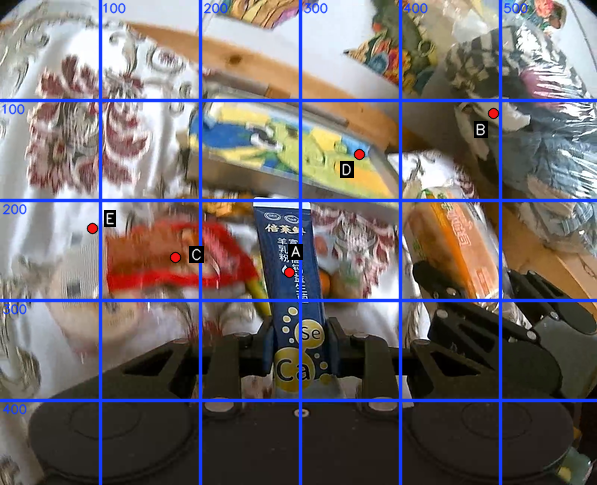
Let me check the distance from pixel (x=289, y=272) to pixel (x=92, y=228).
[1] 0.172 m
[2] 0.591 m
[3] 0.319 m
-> 1
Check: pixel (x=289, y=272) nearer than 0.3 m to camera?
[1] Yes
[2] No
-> 1
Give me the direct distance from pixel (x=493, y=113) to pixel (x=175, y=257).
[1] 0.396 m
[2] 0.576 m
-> 2
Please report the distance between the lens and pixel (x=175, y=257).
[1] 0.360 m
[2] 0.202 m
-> 2
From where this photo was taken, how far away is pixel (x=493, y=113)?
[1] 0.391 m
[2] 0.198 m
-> 1
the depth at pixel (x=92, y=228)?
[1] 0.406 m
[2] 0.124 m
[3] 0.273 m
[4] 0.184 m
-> 4
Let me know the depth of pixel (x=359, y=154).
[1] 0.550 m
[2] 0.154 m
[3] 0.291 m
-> 1
